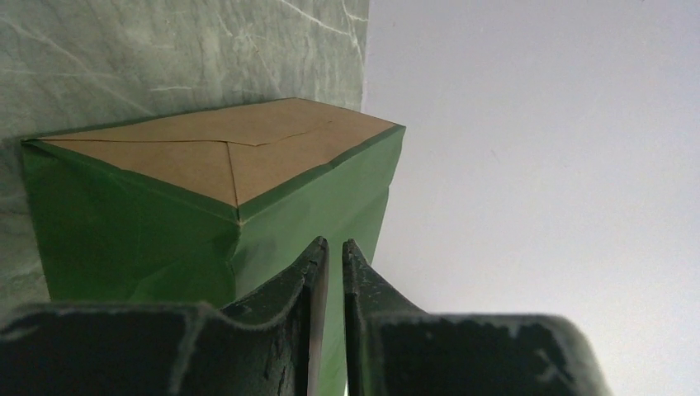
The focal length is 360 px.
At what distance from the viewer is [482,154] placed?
1.736ft

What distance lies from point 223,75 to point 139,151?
115 millimetres

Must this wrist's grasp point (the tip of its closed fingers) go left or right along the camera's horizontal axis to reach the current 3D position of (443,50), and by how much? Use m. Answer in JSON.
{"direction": "right", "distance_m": 0.131}

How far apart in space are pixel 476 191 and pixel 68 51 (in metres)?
0.53

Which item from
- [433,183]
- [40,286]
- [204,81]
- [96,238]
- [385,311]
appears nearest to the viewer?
[385,311]

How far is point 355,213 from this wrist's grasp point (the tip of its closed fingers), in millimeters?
92

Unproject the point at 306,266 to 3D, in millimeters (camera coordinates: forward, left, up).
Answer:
(105, 12, -20)

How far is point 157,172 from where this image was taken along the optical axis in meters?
0.14

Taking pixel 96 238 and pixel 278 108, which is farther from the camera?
pixel 278 108

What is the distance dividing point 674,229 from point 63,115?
26.47 inches

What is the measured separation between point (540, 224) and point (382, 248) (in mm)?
285

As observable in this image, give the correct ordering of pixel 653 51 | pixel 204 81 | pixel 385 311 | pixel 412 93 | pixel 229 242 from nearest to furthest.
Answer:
1. pixel 385 311
2. pixel 229 242
3. pixel 204 81
4. pixel 653 51
5. pixel 412 93

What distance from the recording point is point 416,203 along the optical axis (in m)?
0.62

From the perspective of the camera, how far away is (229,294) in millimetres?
130

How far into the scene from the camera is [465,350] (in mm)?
32

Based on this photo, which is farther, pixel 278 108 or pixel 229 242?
pixel 278 108

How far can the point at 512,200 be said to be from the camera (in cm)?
55.3

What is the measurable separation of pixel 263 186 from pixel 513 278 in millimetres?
611

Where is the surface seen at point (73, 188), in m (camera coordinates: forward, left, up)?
(0.140, 0.110, 0.005)

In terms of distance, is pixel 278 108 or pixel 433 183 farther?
pixel 433 183

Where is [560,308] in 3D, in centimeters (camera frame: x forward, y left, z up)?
(63.6, -38.0, -19.5)

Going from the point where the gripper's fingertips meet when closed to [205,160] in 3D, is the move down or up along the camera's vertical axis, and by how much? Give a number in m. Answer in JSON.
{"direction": "up", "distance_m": 0.035}

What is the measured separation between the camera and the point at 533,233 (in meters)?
0.57

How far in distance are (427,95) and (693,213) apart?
1.271ft

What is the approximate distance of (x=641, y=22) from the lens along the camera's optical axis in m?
0.38

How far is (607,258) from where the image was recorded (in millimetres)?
548

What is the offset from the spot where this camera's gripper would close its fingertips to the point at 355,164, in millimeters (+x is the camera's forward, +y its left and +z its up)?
(60, -10, 38)
